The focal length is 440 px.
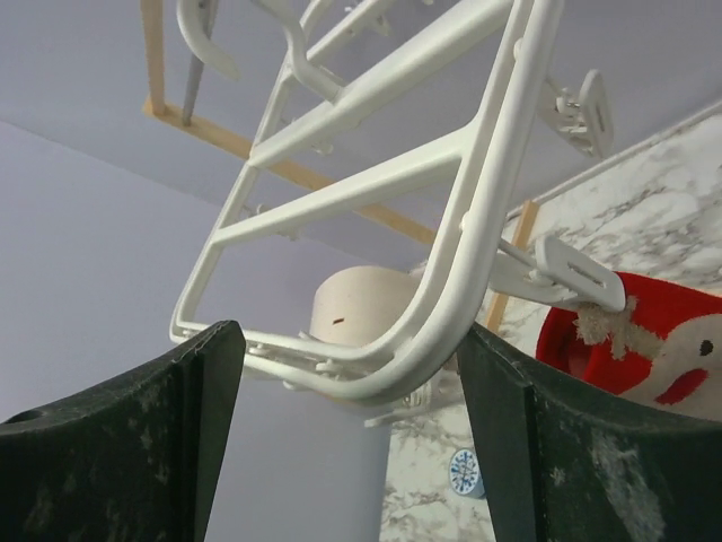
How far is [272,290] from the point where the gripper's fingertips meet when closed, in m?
0.81

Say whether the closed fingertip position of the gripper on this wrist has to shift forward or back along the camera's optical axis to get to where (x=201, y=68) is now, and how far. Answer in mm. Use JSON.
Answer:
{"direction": "forward", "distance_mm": 203}

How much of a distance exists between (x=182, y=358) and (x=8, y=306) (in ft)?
2.61

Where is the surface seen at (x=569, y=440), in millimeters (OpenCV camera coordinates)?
(31, 26, 67)

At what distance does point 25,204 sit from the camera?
2.482ft

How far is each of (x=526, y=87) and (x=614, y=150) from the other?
61.1 centimetres

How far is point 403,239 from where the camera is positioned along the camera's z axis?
0.96 m

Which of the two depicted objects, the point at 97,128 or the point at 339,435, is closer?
the point at 97,128

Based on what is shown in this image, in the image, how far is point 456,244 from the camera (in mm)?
136

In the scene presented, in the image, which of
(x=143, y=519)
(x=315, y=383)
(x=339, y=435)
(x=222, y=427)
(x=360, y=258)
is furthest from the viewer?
(x=360, y=258)

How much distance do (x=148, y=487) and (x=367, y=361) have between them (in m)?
0.08

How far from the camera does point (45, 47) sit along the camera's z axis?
62.5 centimetres

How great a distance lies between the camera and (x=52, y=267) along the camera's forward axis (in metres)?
0.75

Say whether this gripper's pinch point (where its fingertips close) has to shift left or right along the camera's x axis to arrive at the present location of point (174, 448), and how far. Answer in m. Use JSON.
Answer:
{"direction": "left", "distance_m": 0.036}

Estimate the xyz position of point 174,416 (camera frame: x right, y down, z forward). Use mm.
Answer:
(-42, 31, 96)

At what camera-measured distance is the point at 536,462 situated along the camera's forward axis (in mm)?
81

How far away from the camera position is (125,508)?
3.04 inches

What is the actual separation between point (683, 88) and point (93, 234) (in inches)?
36.95

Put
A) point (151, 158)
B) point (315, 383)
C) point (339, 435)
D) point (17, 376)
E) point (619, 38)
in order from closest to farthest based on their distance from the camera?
1. point (315, 383)
2. point (619, 38)
3. point (17, 376)
4. point (151, 158)
5. point (339, 435)

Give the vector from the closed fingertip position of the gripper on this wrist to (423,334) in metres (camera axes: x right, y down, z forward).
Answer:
(0.023, -0.002, -0.019)

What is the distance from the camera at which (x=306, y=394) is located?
2.944ft

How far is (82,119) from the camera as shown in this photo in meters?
0.75

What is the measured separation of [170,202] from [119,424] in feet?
2.94

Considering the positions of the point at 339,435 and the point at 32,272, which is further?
the point at 339,435

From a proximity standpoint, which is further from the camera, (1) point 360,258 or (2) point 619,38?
(1) point 360,258

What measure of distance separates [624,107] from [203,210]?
29.92 inches

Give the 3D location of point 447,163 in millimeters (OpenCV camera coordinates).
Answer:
(30, -40, 158)
